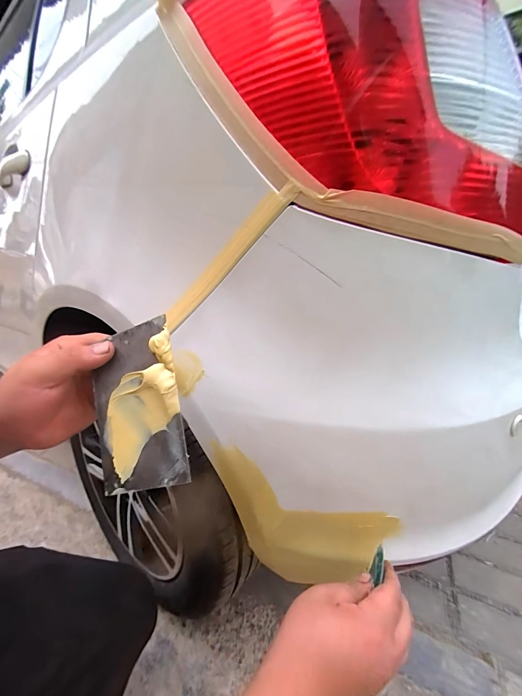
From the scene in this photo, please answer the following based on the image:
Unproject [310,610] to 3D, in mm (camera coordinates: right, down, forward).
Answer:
(44, 232, 267)

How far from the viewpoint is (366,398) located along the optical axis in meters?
0.30

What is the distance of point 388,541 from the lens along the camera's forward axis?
13.58 inches

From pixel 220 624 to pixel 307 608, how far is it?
51.4 centimetres

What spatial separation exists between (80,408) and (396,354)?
31.0 centimetres

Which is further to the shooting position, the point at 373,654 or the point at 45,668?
the point at 45,668

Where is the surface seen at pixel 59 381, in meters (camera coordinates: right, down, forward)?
(-0.165, 0.027, 0.247)

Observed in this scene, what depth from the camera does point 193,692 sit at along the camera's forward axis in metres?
0.54

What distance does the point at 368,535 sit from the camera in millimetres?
344

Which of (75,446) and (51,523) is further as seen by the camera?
(51,523)

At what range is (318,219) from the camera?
0.27 metres

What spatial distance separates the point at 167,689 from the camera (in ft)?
1.78

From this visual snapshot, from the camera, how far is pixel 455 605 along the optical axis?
0.65 m

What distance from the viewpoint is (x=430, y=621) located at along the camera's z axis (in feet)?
2.04

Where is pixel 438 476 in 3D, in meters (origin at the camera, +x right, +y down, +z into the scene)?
(0.187, 0.136, 0.319)

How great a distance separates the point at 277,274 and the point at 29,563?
1.706ft

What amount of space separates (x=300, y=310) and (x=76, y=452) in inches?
28.74

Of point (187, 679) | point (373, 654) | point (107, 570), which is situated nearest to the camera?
point (373, 654)

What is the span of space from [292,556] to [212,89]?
531 millimetres

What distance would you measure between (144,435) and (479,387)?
32.7 cm

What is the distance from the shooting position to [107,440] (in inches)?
10.18

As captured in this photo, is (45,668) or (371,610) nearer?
(371,610)

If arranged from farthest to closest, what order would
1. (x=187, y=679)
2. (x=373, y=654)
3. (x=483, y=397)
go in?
(x=187, y=679)
(x=483, y=397)
(x=373, y=654)
